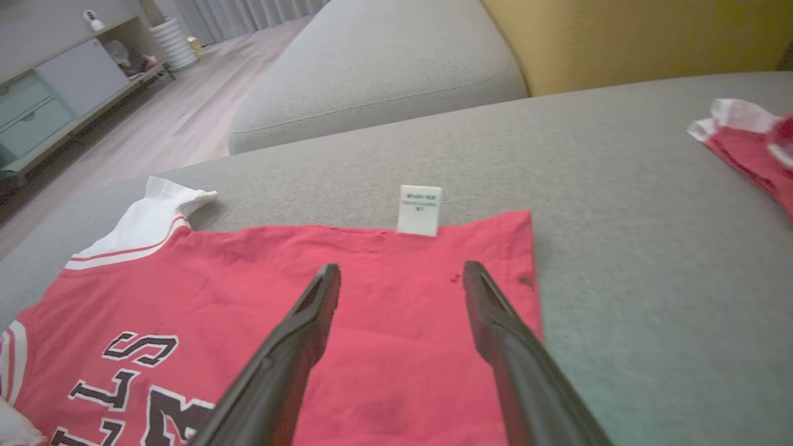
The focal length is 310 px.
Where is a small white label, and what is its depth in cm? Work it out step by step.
Location: (420, 211)
Edge pixels: (417, 234), (421, 186)
Size in pixels = √((421 − 417)² + (234 − 186)²) = 48 px
Real size ≈ 3.4 cm
Depth = focal length × real size ÷ size in pixels = 310 × 3.4 ÷ 48 = 22.0 cm
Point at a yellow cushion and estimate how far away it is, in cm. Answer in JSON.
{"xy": [619, 37], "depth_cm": 36.4}
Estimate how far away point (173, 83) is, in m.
2.503
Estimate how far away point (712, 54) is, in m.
0.361
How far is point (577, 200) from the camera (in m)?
0.203
